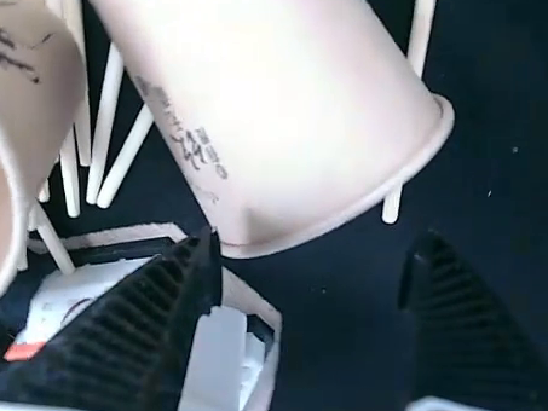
* **nearer the camera, point (488, 120) or point (350, 13):** Point (350, 13).
* **further back: point (133, 186) or point (258, 341):** Point (258, 341).
* **point (151, 140) depth estimate:** 0.20 m.
* **dist point (151, 140) to point (258, 341):** 0.10 m.
